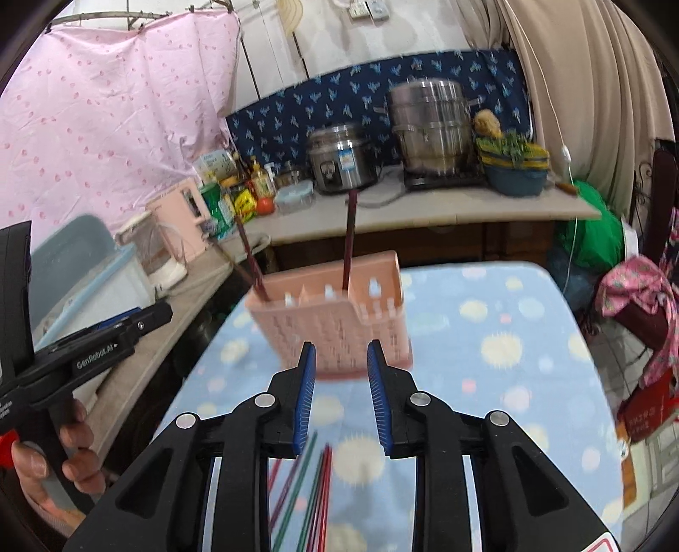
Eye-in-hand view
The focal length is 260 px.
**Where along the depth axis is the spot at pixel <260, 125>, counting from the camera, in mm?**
The spot at pixel <260, 125> sits about 1088 mm away.

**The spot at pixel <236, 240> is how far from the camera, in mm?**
Its depth is about 781 mm.

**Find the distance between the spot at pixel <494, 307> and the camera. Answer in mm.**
378 mm or so.

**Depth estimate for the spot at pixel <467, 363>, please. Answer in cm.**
About 31.5 cm from the camera.

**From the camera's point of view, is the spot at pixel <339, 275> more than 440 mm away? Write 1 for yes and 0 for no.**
0

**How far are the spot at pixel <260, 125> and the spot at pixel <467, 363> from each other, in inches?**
51.9 in

